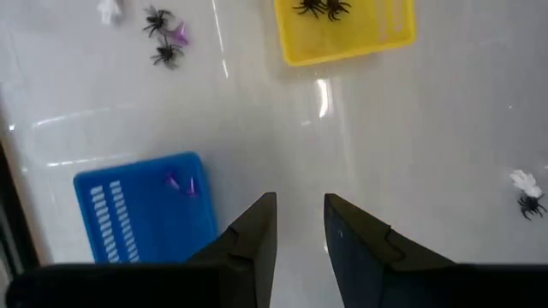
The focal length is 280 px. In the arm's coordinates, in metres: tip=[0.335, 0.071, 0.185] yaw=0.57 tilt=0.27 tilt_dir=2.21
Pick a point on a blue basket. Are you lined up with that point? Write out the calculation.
Blue basket: pixel (146, 210)
Spot straight below the gripper: (289, 161)
Error right in the picture ≈ -0.155 m
Error up in the picture ≈ -0.053 m
Picture right, in the arm's axes = (cos(yaw), sin(yaw)) = (cos(0.57), sin(0.57)) = (0.842, 0.540)
Picture up, in the arm's axes = (-sin(yaw), cos(yaw)) = (-0.540, 0.842)
Move = error right × picture right + error up × picture up = -0.155 × (0.842, 0.540) + (-0.053) × (-0.540, 0.842) = (-0.102, -0.128) m
Goal = tip + move = (0.335, 0.071) + (-0.102, -0.128) = (0.233, -0.057) m
Distance to move = √((-0.102)² + (-0.128)²) = 0.164 m
Lined up (within 0.02 m)? 0.164 ≥ 0.02, so no
